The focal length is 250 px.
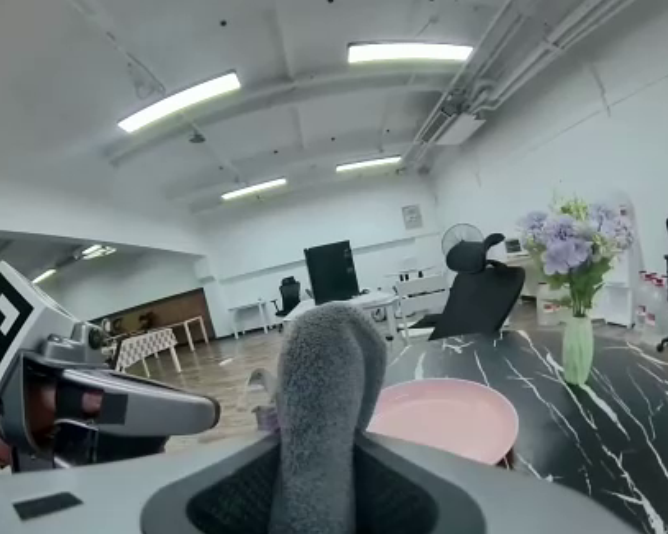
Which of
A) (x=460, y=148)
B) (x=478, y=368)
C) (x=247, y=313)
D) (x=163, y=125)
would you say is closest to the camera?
(x=478, y=368)

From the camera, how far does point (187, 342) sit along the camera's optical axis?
527.9cm

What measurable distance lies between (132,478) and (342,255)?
6.677 ft

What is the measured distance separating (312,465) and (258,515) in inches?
1.11

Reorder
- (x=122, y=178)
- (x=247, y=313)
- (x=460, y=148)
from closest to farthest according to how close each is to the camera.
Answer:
(x=122, y=178)
(x=460, y=148)
(x=247, y=313)

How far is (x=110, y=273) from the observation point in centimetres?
429.6

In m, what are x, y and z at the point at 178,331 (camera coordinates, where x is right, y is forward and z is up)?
(-3.810, 5.244, -1.458)

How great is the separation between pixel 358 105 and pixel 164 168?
3378 millimetres

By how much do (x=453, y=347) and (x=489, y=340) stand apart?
0.109 meters

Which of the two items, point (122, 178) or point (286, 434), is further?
point (122, 178)

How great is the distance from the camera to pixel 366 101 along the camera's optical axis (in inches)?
140.90

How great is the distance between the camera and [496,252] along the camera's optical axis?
3.559 m

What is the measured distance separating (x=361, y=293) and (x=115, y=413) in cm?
213.8

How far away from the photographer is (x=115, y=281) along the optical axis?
14.379 ft

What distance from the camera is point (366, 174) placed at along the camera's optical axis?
18.718 ft

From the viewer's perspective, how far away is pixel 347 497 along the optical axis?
6.7cm

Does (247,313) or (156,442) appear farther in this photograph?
(247,313)

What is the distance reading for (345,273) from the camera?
6.779ft

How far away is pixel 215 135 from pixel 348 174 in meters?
3.025

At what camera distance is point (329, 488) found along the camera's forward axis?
0.066 metres

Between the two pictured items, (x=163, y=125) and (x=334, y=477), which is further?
(x=163, y=125)

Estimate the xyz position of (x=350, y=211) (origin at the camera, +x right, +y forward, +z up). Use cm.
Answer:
(37.4, 567.4, 127.9)

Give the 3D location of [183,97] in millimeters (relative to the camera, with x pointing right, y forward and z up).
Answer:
(-1322, 1859, 1581)
